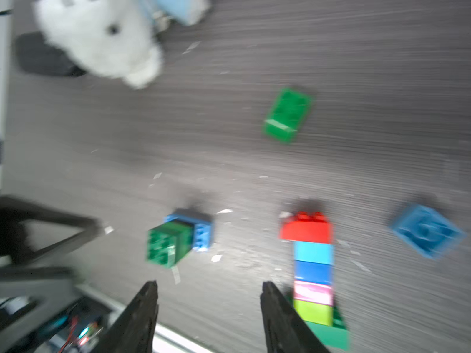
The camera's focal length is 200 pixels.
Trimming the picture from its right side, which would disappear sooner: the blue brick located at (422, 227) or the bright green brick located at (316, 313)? The blue brick.
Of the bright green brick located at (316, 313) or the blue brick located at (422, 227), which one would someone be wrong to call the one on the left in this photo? The blue brick.
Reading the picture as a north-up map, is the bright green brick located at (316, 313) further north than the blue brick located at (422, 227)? No.
